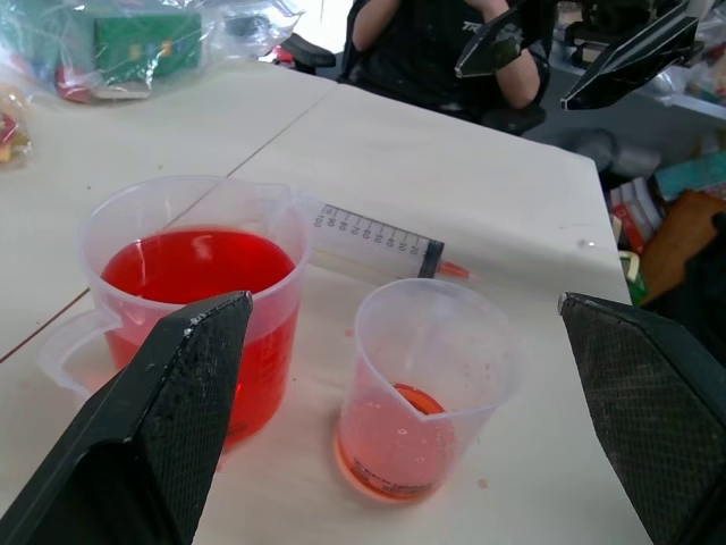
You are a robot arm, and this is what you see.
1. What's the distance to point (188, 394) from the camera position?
It's 6.8cm away.
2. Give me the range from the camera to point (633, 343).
I'd say 7.5cm.
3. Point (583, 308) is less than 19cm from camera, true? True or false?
True.
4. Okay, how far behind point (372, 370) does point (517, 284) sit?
Just about 19.8cm.
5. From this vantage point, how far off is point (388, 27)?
I'd estimate 102.6cm.
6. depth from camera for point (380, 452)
The depth is 19.7cm.
